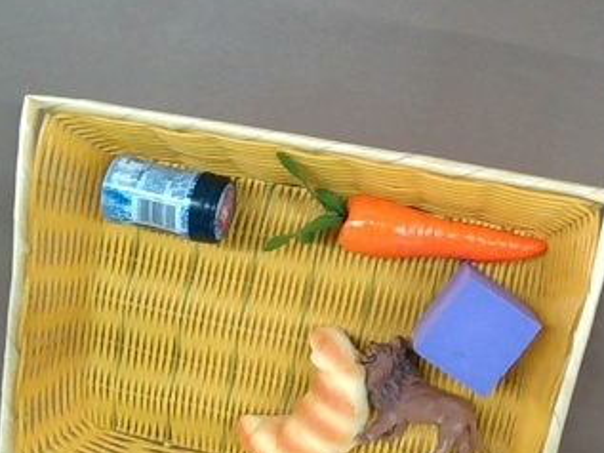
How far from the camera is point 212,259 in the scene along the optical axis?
22.22 inches

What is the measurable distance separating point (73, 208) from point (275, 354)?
17.8 centimetres

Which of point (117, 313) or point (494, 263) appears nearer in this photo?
point (494, 263)

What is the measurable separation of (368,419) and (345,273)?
4.28 inches

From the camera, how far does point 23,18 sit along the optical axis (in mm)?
584

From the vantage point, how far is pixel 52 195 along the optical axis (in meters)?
0.536

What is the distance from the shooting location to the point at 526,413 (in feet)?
1.633

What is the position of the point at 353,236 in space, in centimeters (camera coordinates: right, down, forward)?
(3.6, 0.8, 50.6)

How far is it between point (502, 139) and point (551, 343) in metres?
0.148

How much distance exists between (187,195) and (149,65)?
0.115 meters

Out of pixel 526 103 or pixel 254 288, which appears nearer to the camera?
pixel 526 103

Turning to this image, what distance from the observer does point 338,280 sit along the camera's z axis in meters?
0.546

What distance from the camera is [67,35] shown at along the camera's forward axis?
578 millimetres

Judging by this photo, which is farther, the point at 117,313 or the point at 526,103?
the point at 117,313

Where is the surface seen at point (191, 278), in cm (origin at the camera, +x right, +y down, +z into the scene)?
(-8.1, 4.0, 57.0)

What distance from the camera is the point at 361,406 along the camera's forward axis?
52.2 cm

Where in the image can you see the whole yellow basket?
(553,396)

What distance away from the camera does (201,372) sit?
22.64 inches
